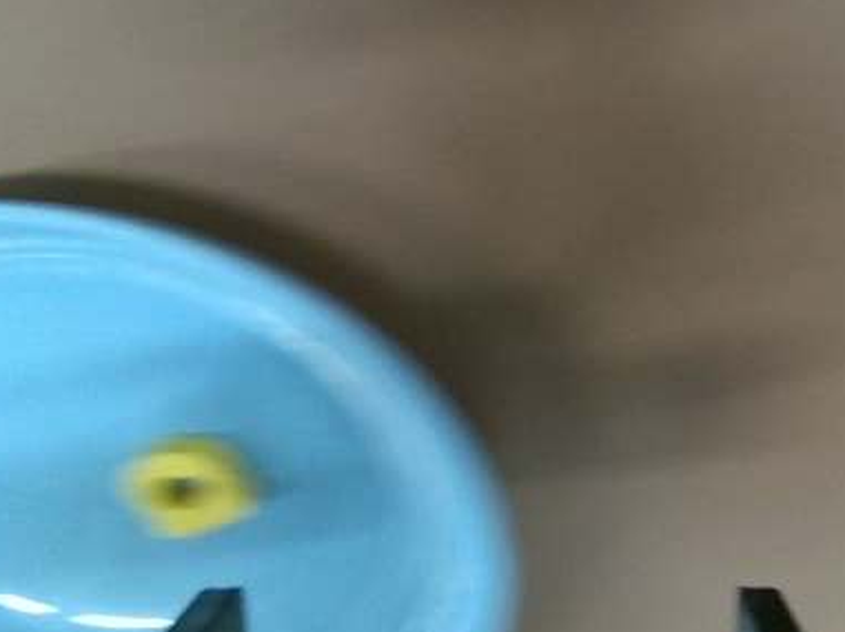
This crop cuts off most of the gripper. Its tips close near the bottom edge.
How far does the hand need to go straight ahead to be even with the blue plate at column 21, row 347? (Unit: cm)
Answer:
Roughly 3.5 centimetres.
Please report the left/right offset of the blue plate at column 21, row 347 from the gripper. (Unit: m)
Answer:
Left 0.111 metres.
